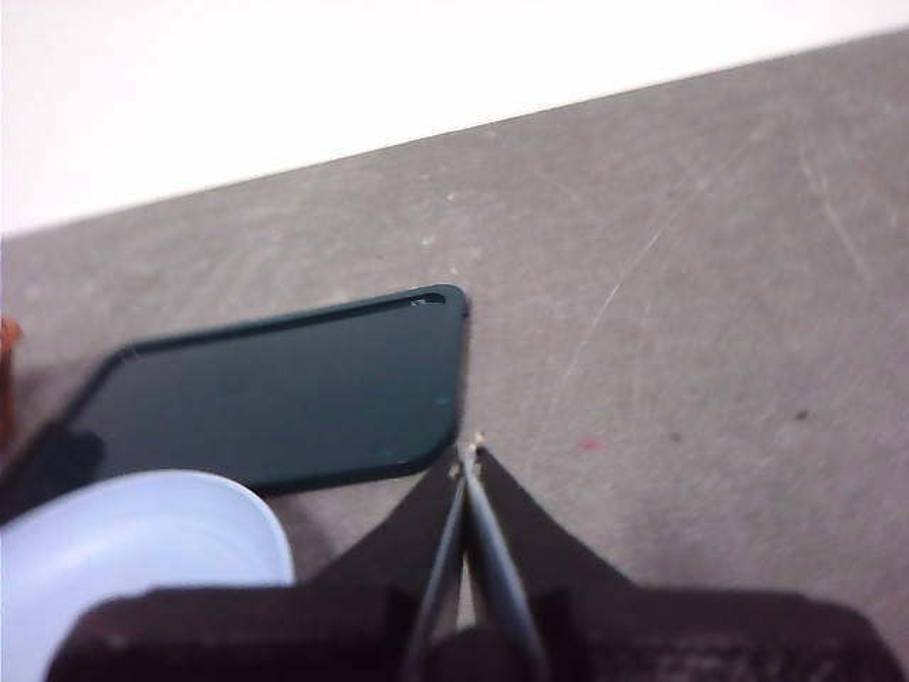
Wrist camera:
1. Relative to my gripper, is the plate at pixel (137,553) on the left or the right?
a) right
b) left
b
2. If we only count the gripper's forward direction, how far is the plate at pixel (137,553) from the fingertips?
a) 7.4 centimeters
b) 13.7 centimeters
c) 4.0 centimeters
b
